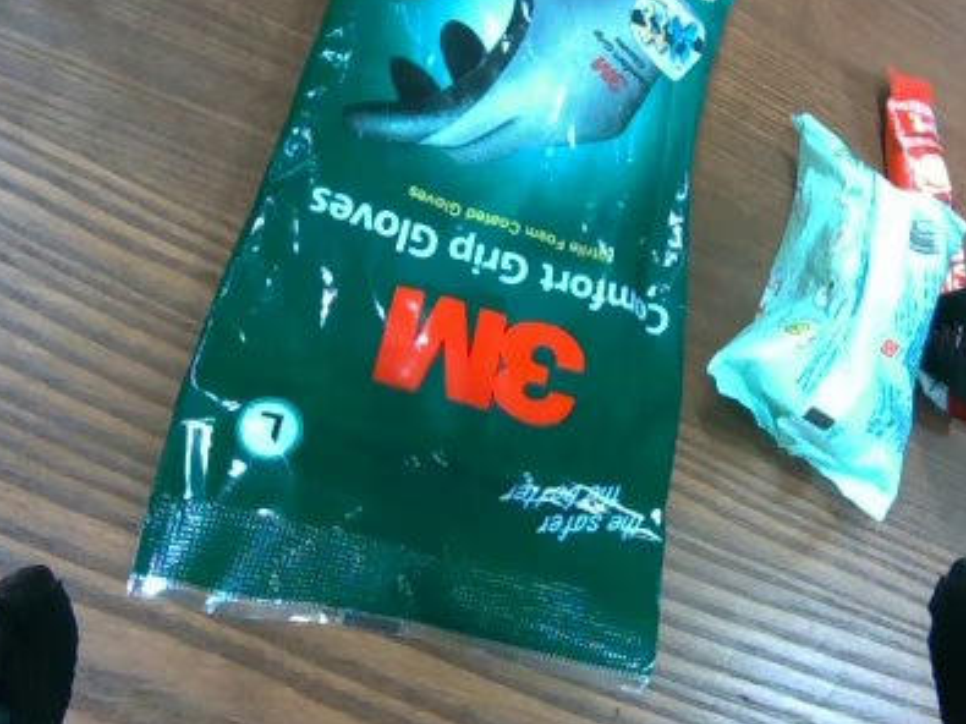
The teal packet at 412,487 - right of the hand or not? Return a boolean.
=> false
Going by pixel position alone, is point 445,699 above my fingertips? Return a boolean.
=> false
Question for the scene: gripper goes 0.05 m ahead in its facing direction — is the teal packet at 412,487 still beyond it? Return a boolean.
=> true
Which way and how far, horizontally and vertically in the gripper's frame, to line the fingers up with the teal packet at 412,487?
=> 0.028 m to the left / 0.059 m down
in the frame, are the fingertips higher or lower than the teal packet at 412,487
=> lower
